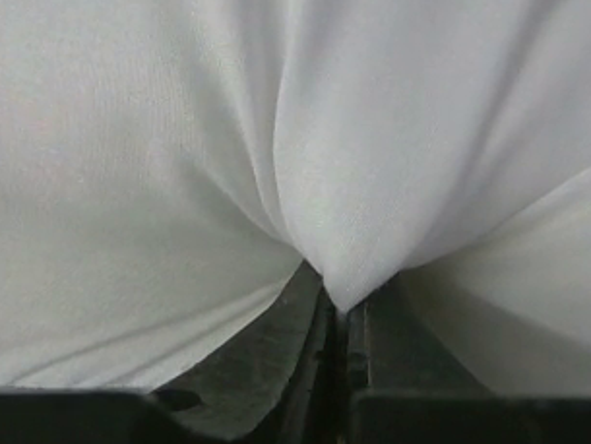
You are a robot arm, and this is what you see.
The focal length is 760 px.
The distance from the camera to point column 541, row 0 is 12 cm.
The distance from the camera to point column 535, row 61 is 12 cm.
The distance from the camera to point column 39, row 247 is 14 cm.
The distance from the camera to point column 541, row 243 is 12 cm.
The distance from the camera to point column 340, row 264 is 12 cm.
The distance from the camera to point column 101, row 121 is 14 cm.
